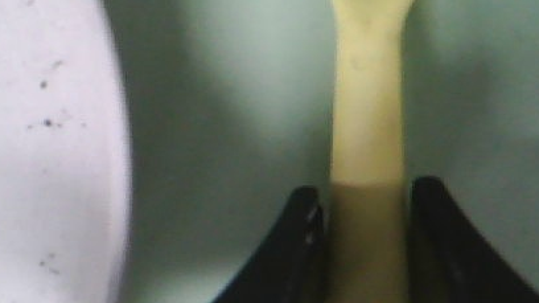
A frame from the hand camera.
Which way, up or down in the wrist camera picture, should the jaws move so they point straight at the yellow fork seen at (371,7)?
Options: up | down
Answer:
up
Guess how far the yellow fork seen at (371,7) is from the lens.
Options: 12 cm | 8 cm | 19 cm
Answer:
12 cm
